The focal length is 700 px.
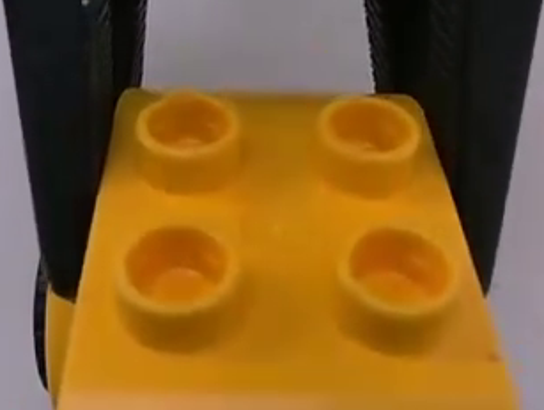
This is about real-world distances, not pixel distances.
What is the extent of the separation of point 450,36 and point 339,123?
14mm

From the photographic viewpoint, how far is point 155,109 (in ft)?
0.219

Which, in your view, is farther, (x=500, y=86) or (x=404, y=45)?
(x=404, y=45)

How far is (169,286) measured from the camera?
0.057 meters

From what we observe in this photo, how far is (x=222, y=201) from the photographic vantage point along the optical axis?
0.065m

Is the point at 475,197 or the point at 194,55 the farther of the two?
the point at 194,55

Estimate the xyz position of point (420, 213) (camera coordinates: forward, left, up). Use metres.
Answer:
(0.066, -0.014, -0.001)

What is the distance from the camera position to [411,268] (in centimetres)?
6.1

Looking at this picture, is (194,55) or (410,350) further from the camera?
(194,55)

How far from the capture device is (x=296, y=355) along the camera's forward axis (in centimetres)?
5.4

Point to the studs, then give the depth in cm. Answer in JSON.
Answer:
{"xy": [178, 268], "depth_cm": 5.8}

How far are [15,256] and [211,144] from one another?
80mm

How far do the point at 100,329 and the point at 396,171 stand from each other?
0.103ft

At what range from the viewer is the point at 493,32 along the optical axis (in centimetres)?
6.7

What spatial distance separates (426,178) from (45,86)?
0.123ft

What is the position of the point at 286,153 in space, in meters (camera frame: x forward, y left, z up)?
(0.070, -0.001, 0.005)

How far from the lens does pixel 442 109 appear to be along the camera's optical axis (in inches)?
2.84

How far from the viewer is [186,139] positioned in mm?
69
